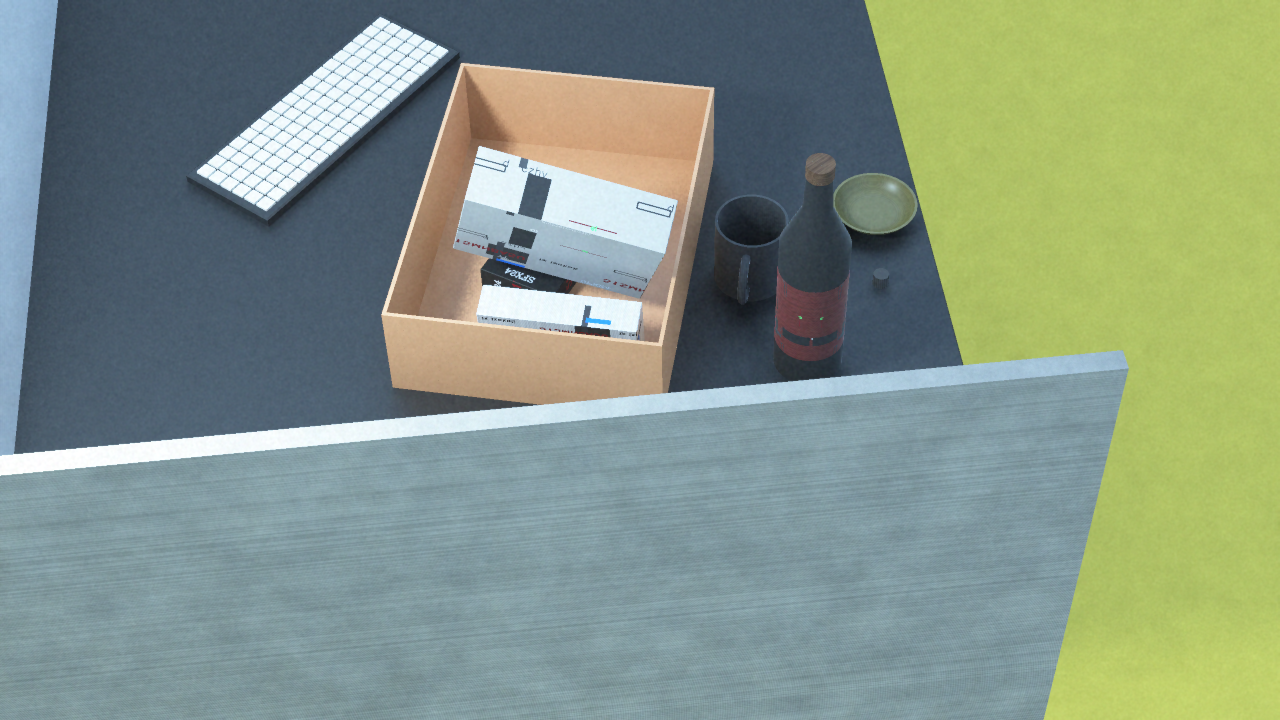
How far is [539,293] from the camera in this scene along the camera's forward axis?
7.657ft

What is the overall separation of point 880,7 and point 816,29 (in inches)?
48.39

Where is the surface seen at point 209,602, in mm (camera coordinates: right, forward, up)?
(-377, 1909, -213)

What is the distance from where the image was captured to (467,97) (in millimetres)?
2593

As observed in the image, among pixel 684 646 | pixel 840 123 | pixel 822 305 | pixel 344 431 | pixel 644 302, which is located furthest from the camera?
pixel 840 123

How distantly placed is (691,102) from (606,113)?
0.348 ft

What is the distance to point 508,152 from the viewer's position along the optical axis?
2626 mm

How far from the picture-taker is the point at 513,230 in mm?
2285

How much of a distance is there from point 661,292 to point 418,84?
17.82 inches

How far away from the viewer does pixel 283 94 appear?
2.682 meters

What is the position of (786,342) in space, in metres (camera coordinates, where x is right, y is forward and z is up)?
(0.158, 2.350, 0.019)

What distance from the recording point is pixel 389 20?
276.9cm

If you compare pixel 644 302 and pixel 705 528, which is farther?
pixel 644 302

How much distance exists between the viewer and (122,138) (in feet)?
8.714

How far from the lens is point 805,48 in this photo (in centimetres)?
274.5

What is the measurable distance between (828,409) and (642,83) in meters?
0.831

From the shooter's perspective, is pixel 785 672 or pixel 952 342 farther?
pixel 952 342
